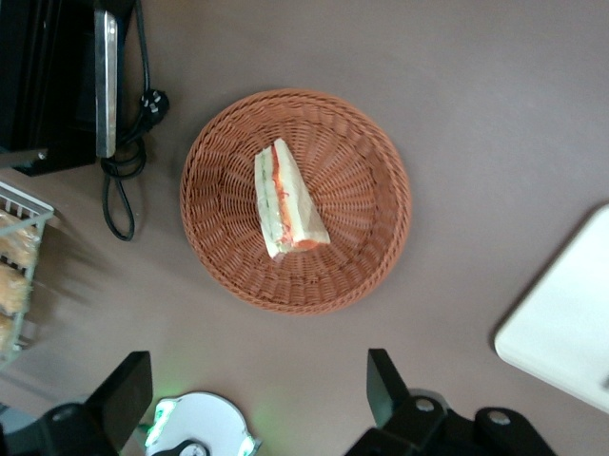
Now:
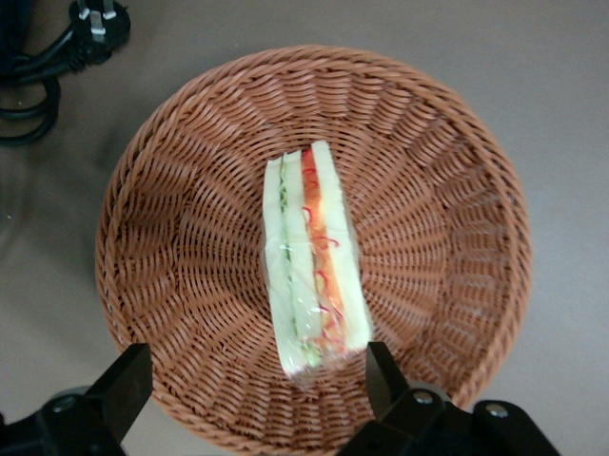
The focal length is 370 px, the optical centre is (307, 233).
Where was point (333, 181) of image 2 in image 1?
[286, 162]
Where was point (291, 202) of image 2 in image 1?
[267, 177]
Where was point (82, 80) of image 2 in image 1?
[152, 133]
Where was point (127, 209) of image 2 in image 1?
[192, 198]
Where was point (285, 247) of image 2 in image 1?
[266, 201]
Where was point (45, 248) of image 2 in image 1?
[158, 227]
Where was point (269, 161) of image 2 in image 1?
[256, 155]
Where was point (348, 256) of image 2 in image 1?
[294, 200]
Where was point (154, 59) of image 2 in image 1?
[184, 112]
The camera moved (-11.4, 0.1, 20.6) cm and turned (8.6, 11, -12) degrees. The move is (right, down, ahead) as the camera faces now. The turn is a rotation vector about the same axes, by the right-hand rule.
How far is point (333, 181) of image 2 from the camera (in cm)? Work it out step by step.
Match in image 1: (286, 162)
Lens distortion: small
Corrected for the turn = (286, 162) rotated by (-8.6, -11, 12) degrees = (224, 207)
Shift in x = 224 - 333 = -109 px
Pixels from centre = 224 - 307 = -83 px
Depth = (focal length * move right - pixels from centre * move ahead) / shift = (370 * (-11.4) - (-83) * 20.6) / (-109) = (-4218 - (-1709.8)) / (-109) = -2508.2 / (-109) = 23.0 cm
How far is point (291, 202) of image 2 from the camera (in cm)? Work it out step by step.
Match in image 1: (267, 177)
Lens distortion: small
Corrected for the turn = (267, 177) rotated by (-8.6, -11, 12) degrees = (201, 217)
Shift in x = 201 - 291 = -90 px
Pixels from centre = 201 - 307 = -106 px
Depth = (focal length * move right - pixels from centre * move ahead) / shift = (370 * (-11.4) - (-106) * 20.6) / (-90) = (-4218 - (-2183.6)) / (-90) = -2034.4 / (-90) = 22.6 cm
